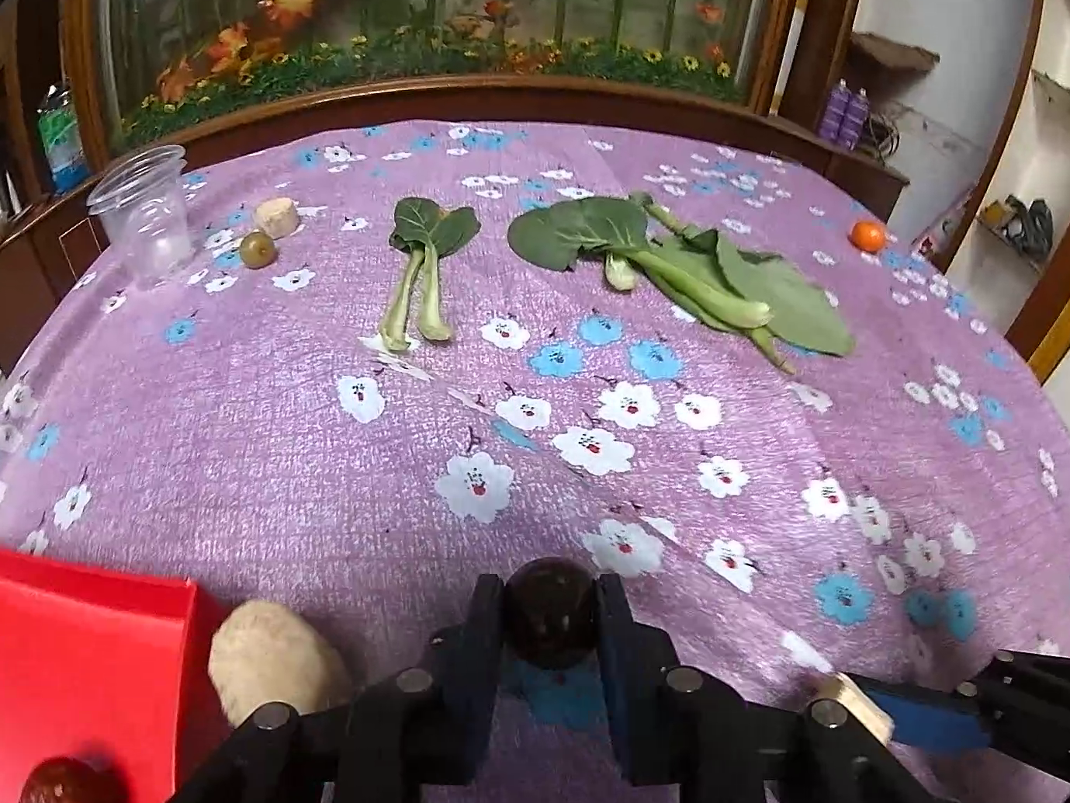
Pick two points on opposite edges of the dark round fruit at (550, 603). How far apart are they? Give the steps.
Actual size ≈ 2.8 cm
Edges: (549, 557), (552, 667)
Size in the image = √((552 − 549)² + (667 − 557)²) = 110 px
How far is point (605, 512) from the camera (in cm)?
15.6
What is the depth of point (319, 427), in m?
0.168
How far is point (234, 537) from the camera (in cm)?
13.7
